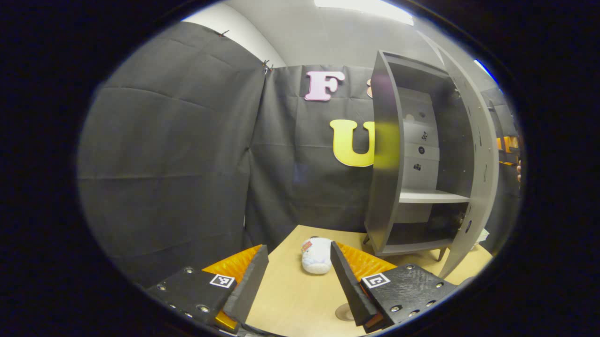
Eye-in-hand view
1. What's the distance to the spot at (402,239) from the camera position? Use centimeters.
roughly 43.2 centimeters
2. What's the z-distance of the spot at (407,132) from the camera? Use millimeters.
roughly 610 millimeters
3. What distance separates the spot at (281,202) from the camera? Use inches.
roughly 38.5 inches
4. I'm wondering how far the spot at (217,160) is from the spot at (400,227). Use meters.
roughly 1.033 meters
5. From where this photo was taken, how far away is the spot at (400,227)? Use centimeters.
roughly 55.0 centimeters
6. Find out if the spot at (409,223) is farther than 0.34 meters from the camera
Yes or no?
yes
